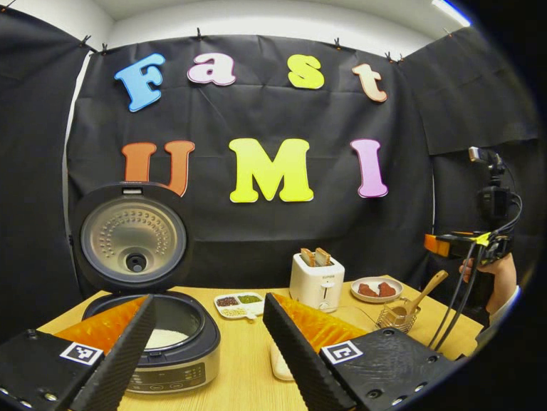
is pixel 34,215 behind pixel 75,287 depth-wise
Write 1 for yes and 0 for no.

0

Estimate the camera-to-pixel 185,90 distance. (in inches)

Somewhere near 33.0 inches.

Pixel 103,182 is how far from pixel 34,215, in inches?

Best guess: 14.0 inches.

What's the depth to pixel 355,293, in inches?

It's about 27.3 inches away.

